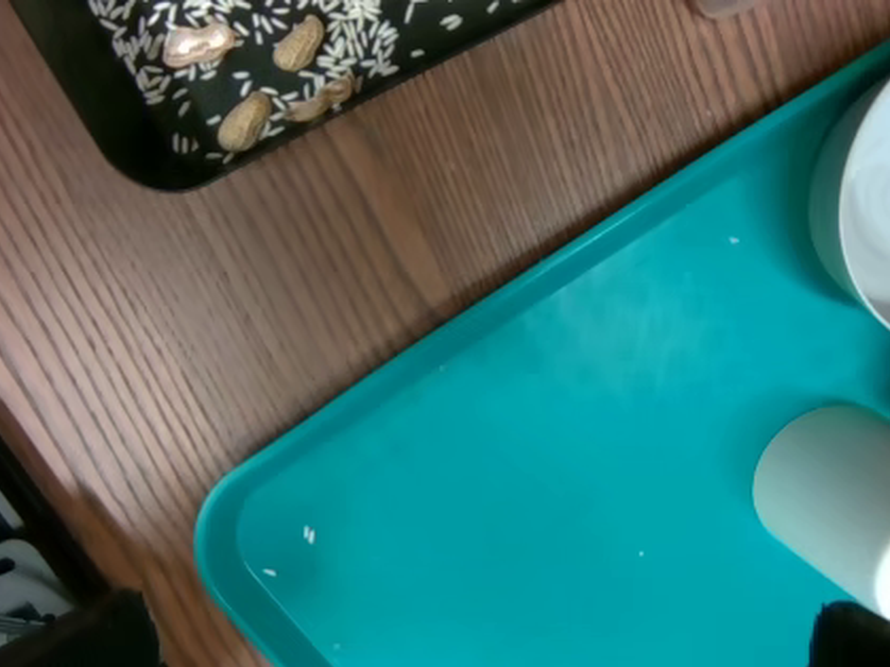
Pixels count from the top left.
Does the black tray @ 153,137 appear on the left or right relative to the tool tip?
left
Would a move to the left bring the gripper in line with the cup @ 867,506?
nope
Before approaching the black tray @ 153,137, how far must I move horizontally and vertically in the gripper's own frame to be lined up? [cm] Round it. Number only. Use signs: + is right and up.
-13, 4
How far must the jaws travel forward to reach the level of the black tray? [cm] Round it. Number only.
21
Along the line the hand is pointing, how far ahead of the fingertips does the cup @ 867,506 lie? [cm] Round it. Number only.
14
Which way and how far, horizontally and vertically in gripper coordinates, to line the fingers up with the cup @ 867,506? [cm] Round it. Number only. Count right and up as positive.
14, -8
